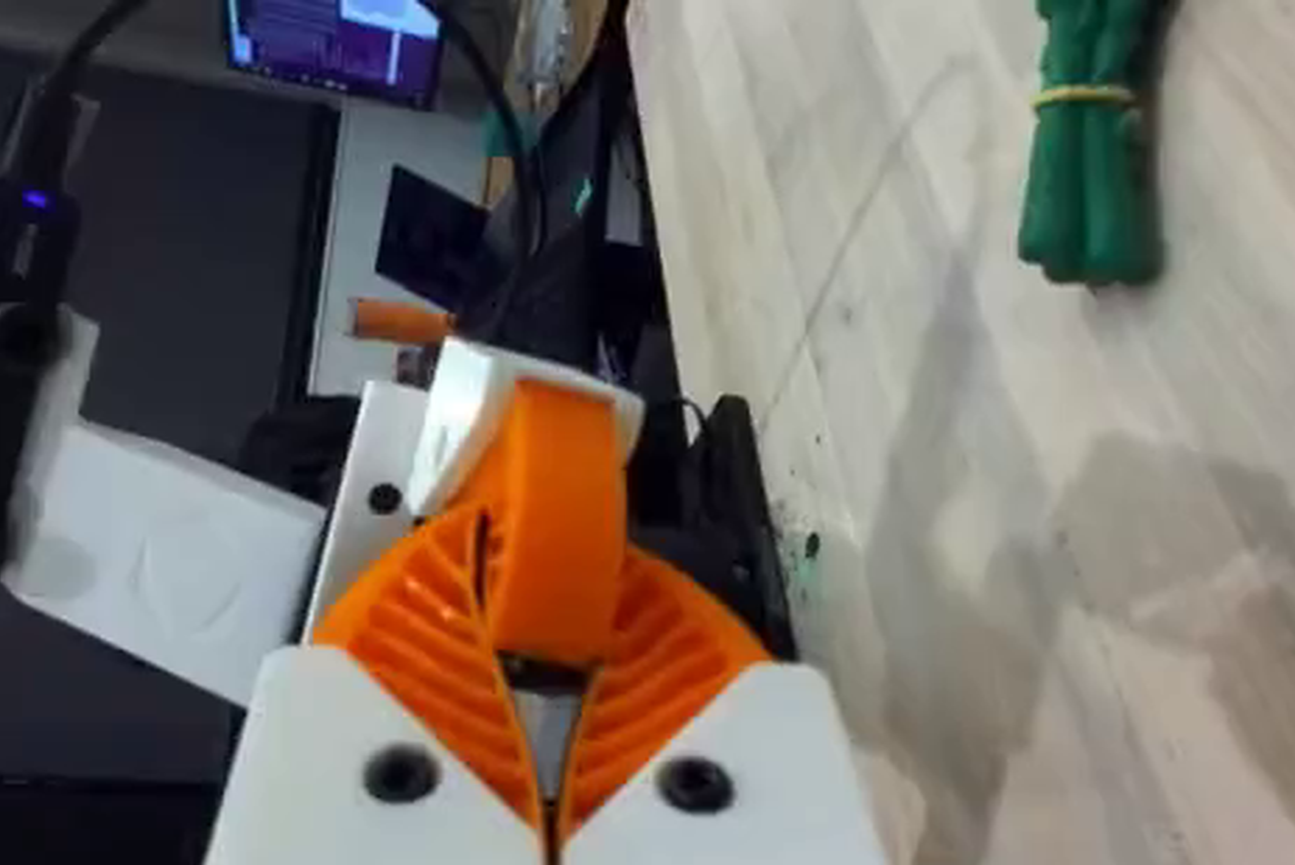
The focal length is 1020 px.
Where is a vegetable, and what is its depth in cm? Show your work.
Position in the image: (1095, 141)
Edges: (1034, 141), (1151, 143)
Apparent size = sqrt((1151 - 1034)^2 + (143 - 141)^2) = 117 px
Real size: about 2.8 cm
Distance = focal length * real size / apparent size = 1020 * 2.8 / 117 = 24.4 cm
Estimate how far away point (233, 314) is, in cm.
187.1
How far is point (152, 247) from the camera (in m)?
1.85
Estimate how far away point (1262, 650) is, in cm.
21.5
